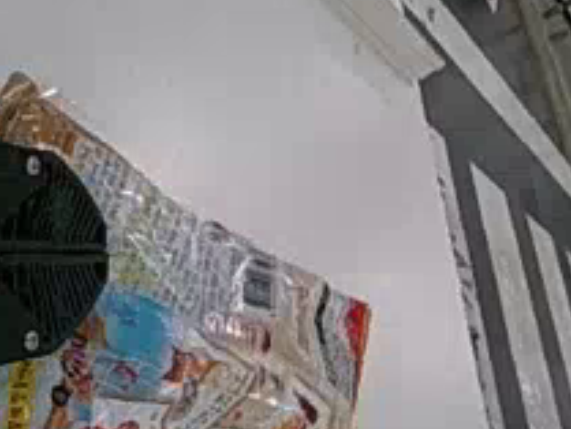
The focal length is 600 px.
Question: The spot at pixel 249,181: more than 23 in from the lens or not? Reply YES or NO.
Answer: NO.

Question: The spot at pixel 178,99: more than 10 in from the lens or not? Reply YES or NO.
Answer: YES.

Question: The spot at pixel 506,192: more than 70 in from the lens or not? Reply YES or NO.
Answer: YES.

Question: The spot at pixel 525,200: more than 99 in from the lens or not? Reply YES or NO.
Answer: YES.

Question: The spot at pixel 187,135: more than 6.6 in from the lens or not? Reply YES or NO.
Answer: YES.

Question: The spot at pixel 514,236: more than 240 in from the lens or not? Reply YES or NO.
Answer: NO.

